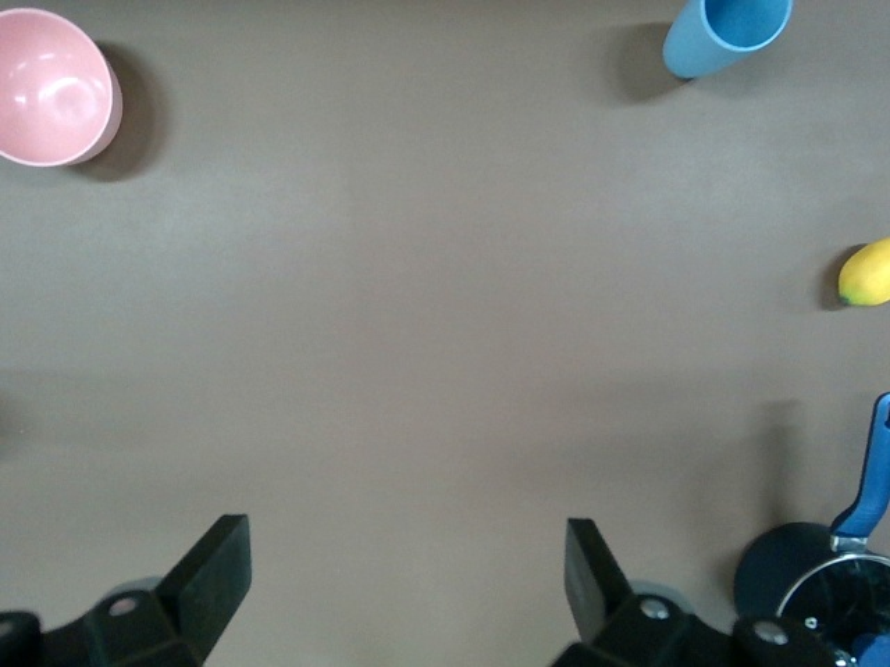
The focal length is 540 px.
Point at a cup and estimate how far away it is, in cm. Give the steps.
Pixel: (709, 42)
Edges: (666, 39), (773, 39)
Span in pixels = 773 − 666 = 107 px
Real span ≈ 9.7 cm
Depth = focal length × real span / span in pixels = 540 × 9.7 / 107 = 49.0 cm
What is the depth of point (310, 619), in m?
0.617
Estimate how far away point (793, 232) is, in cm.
58.1
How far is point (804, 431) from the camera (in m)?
0.610
